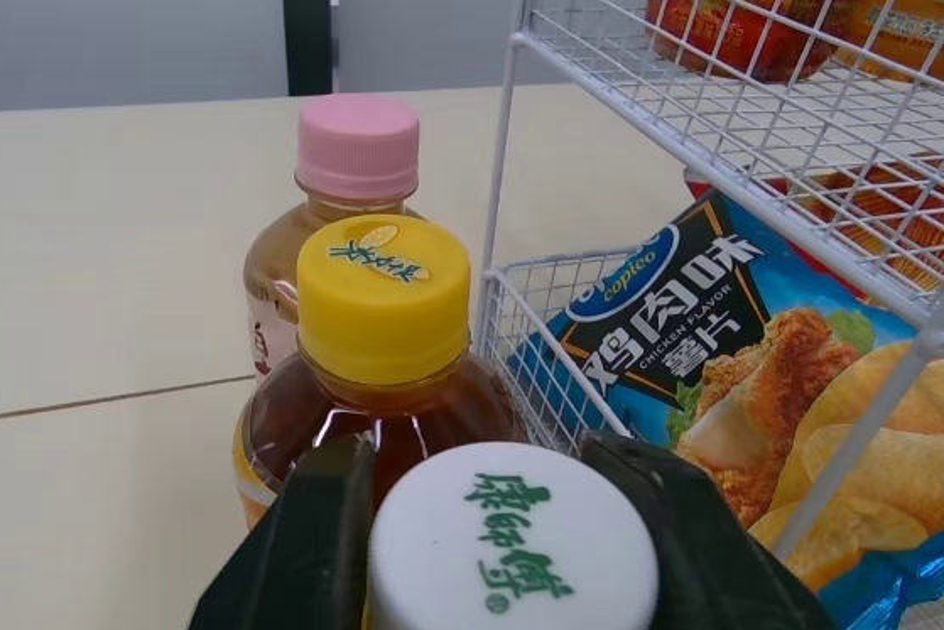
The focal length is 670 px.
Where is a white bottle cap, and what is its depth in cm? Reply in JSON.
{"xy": [512, 566], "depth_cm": 6.8}
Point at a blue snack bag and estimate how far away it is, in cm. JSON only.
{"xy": [733, 355], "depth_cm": 20.5}
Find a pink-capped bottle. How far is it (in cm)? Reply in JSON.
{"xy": [358, 139], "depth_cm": 15.1}
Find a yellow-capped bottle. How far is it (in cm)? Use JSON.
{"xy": [380, 363], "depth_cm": 10.6}
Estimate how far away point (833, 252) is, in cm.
12.7
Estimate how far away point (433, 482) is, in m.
0.08
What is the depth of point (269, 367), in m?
0.19
